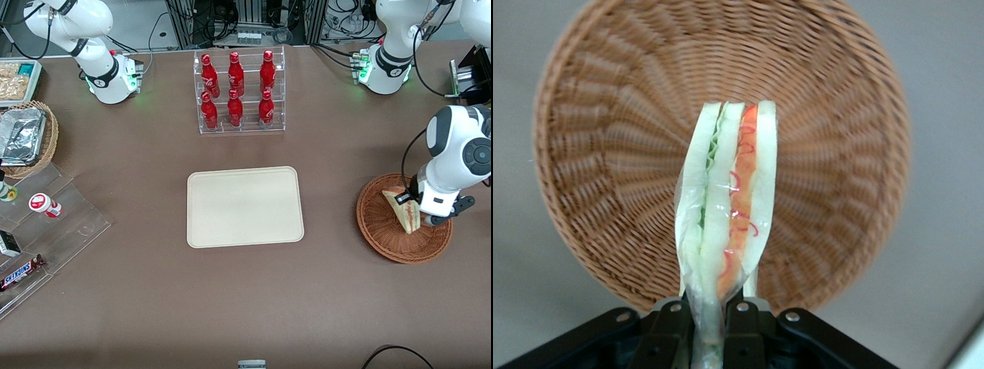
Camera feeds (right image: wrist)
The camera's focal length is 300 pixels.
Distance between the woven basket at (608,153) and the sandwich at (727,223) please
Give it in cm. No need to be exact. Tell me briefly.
The distance separating the woven basket at (608,153) and the sandwich at (727,223) is roughly 19 centimetres.
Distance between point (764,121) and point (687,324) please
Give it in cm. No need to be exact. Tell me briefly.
The distance separating point (764,121) and point (687,324) is roughly 11 centimetres.
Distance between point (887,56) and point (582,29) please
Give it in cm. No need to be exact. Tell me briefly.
The distance separating point (887,56) and point (582,29) is roughly 21 centimetres.
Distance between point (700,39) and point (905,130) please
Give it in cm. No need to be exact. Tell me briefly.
The distance separating point (700,39) and point (905,130) is roughly 18 centimetres.
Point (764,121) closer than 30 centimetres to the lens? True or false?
true
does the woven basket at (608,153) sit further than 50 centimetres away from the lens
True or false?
false
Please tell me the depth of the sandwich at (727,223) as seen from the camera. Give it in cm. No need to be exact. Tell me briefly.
From where the picture was taken, the sandwich at (727,223) is about 13 centimetres away.
